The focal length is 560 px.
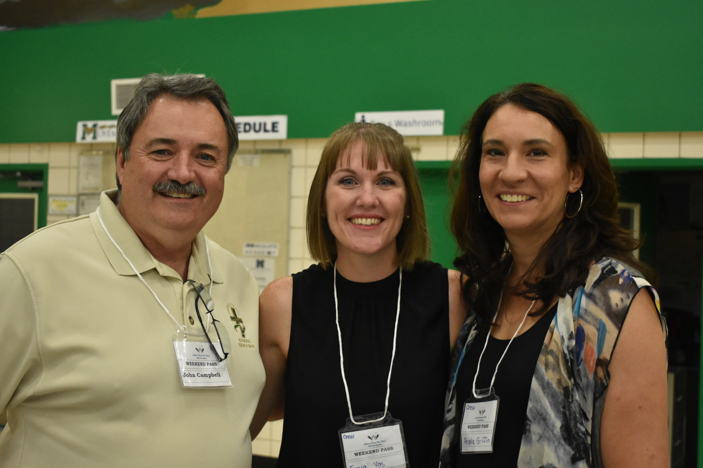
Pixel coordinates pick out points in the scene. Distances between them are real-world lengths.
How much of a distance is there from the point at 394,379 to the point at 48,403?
99 cm

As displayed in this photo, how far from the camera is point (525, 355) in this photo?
1.64m

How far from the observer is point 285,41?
4285 millimetres

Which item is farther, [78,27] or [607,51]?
[78,27]

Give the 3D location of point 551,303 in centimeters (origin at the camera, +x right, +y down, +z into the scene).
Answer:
(59, 21, 167)

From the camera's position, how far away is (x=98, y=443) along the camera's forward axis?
1.44 meters

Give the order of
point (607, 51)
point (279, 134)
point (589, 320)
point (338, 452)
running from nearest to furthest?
point (589, 320)
point (338, 452)
point (607, 51)
point (279, 134)

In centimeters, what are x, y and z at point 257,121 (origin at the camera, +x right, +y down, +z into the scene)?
(-72, -86, 434)

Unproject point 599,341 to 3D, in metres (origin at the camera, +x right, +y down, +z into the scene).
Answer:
(0.65, 0.28, 1.47)

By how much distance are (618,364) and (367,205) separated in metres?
0.89

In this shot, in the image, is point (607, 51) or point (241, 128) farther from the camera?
point (241, 128)

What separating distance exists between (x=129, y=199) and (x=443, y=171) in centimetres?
271

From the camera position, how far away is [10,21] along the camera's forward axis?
493cm

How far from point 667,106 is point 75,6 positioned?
4.64m

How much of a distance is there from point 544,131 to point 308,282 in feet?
3.17

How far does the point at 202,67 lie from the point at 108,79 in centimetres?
87

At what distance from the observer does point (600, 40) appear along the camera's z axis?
3.62 meters

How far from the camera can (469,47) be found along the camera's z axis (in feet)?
12.7

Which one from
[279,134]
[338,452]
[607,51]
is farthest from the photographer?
[279,134]

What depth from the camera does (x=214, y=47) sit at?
4.45 metres

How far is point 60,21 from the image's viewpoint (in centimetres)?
484

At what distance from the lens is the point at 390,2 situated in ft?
13.3

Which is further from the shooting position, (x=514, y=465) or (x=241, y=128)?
(x=241, y=128)
